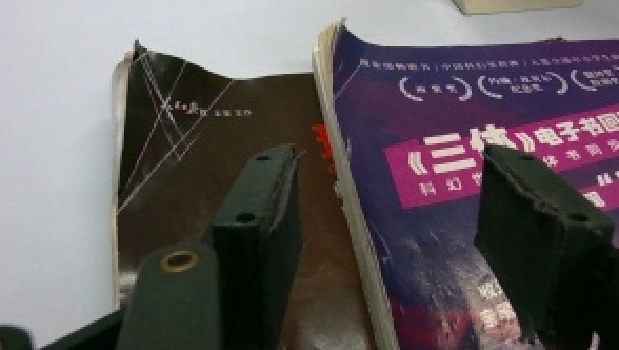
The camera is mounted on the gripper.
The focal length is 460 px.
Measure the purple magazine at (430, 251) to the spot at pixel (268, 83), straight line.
9.7 cm
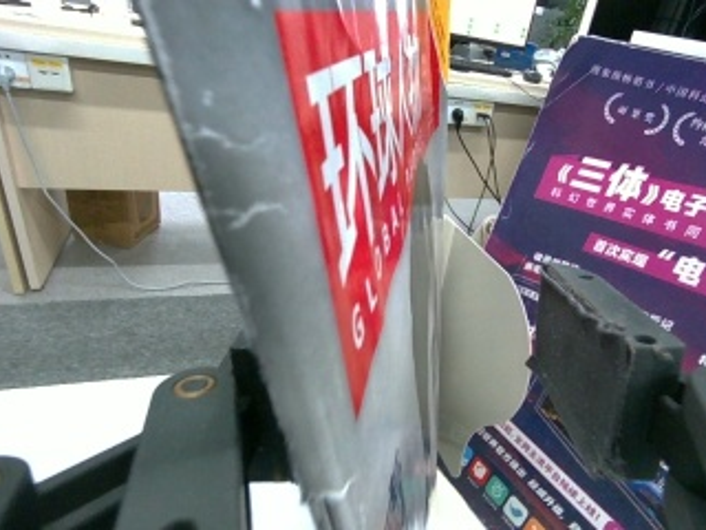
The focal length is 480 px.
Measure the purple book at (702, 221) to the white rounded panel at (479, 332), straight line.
10.8 cm
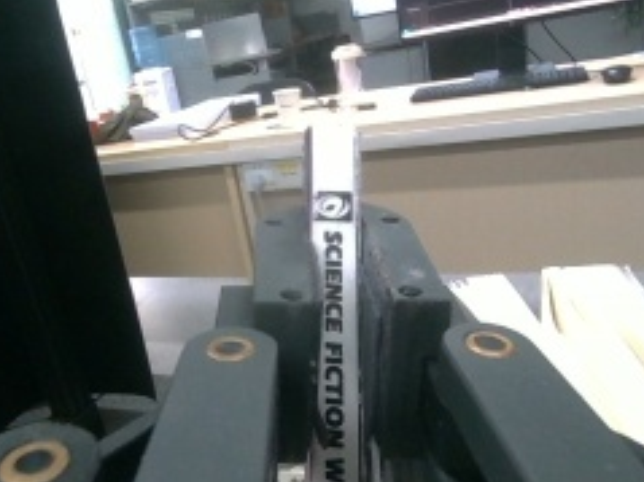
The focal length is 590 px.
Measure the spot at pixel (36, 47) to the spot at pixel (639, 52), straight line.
160.7 cm
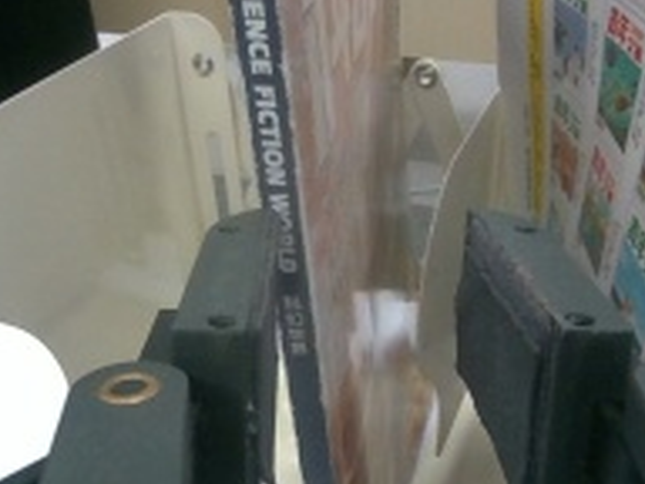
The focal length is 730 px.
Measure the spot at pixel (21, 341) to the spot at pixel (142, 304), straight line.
11.2 cm
